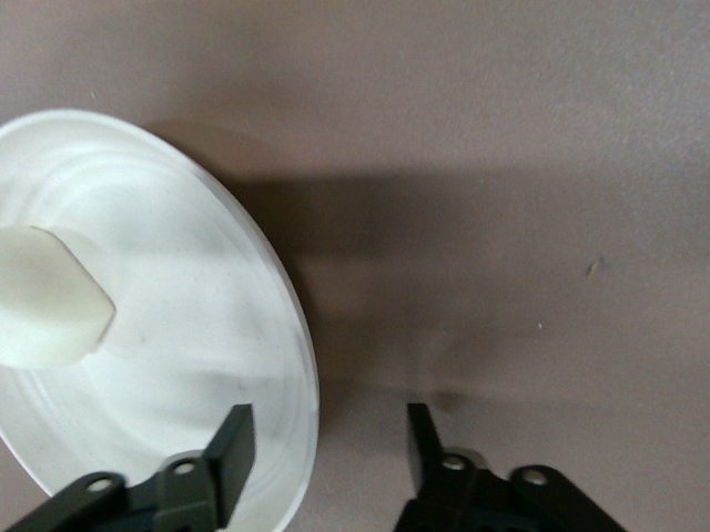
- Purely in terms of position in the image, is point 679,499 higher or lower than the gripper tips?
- Lower
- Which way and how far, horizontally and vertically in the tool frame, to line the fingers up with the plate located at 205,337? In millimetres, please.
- Left by 50 millimetres; up by 31 millimetres
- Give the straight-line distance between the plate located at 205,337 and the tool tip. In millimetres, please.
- Roughly 60 millimetres
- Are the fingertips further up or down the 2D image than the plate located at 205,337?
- Down
